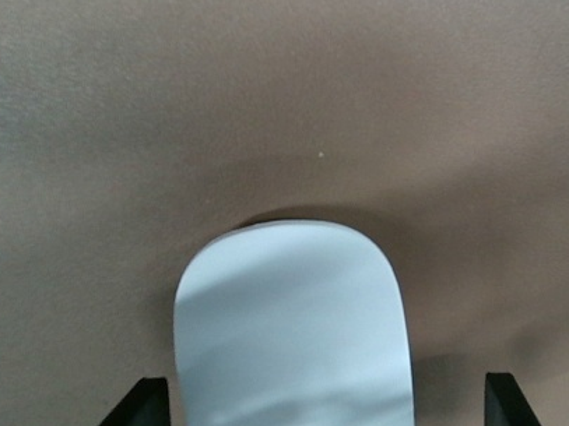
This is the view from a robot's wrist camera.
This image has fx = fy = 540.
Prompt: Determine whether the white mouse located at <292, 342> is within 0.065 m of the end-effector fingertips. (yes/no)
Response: yes

